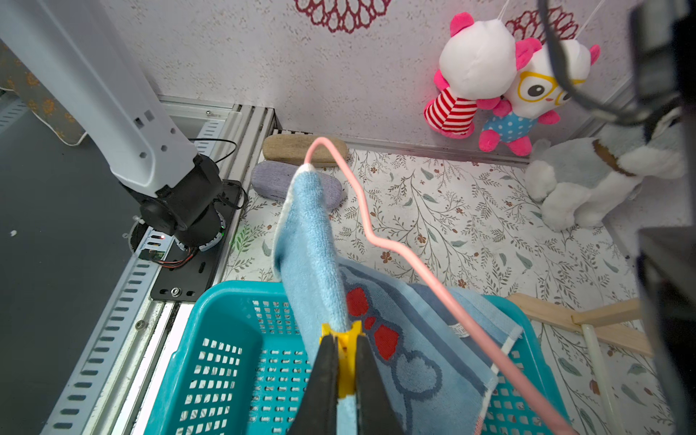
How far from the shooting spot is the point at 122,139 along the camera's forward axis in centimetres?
19.7

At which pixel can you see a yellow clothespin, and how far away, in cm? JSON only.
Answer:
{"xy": [344, 362], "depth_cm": 8.7}

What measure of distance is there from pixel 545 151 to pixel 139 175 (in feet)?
2.18

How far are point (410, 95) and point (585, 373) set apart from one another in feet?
1.74

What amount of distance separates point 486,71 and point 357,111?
10.51 inches

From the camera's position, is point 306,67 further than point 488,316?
Yes

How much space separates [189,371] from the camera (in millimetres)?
214

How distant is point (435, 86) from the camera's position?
517 mm

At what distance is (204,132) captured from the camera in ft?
1.66

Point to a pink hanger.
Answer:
(398, 248)

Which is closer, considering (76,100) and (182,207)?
(76,100)

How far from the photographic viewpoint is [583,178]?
42.0 cm

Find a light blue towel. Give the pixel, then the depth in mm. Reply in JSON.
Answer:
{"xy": [313, 241], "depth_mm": 124}

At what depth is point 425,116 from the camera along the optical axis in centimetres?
51.1

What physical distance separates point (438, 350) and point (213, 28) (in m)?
0.59

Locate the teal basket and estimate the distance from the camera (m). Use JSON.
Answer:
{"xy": [233, 339], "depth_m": 0.276}

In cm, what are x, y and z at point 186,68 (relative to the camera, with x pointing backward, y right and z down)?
(-50.8, -33.2, -28.2)

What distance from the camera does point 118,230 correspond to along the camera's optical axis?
377mm

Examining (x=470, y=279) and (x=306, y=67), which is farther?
(x=306, y=67)

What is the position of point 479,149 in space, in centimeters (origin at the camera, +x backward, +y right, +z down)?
(-57.9, 32.0, -14.2)

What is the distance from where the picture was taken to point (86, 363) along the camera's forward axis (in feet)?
0.95
